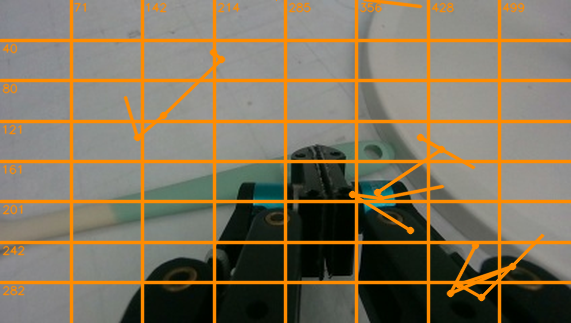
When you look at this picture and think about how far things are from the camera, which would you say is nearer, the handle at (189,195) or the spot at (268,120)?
the handle at (189,195)
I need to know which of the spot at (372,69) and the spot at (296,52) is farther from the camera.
the spot at (296,52)
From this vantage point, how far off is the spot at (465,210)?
98mm
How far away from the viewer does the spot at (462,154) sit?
107mm
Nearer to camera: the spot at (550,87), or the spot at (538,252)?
the spot at (538,252)
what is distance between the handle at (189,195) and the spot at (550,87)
154mm
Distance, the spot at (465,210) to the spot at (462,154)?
22mm
